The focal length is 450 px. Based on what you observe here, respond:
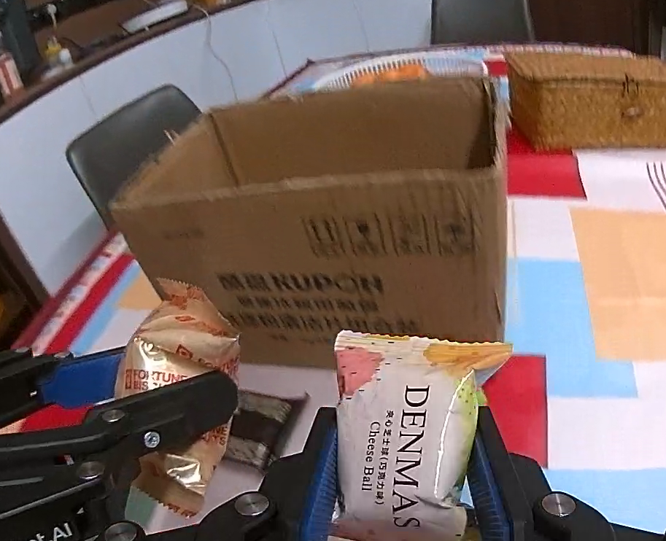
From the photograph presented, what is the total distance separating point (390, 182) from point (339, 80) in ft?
1.84

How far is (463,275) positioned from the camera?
0.21m

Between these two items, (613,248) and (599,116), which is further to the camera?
(599,116)

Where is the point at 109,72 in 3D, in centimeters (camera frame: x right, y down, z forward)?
(-65.8, -56.4, 108.6)

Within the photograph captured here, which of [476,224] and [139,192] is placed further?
[139,192]

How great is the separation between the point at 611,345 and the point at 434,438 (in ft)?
0.77

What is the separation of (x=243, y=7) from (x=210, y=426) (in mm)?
1935

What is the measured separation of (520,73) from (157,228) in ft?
1.45

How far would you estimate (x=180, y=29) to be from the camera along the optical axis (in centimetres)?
133.1

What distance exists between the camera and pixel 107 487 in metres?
0.08

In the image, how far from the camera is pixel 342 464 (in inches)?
3.76

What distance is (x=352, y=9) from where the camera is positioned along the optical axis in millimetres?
1753

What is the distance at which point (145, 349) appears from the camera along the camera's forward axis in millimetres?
137

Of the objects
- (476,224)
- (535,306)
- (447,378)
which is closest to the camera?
(447,378)

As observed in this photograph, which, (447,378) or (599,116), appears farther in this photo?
(599,116)

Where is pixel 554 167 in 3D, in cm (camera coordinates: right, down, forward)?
(23.8, -11.7, 44.2)

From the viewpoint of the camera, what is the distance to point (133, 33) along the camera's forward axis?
1270 millimetres

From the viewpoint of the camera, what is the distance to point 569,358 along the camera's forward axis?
25.9cm

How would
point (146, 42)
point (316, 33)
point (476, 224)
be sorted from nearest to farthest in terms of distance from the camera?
point (476, 224), point (146, 42), point (316, 33)

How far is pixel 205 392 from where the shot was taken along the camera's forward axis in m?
0.14

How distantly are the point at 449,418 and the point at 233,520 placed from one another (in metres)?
0.05

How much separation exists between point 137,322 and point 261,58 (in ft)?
5.66

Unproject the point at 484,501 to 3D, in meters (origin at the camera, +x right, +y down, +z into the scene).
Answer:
(0.029, 0.046, 0.077)
